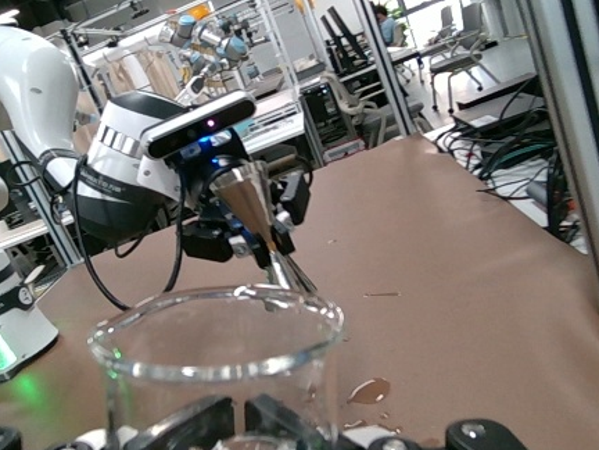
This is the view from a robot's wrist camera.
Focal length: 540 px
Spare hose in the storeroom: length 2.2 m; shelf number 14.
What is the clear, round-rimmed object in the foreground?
It is a clear glass container.
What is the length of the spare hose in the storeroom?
2.2 m
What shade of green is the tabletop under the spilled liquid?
It's brown, not green.
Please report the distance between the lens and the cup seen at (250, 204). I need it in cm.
Around 45.5 cm.
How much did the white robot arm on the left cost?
The photo can't tell.
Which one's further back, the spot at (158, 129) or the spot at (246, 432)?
The spot at (158, 129).
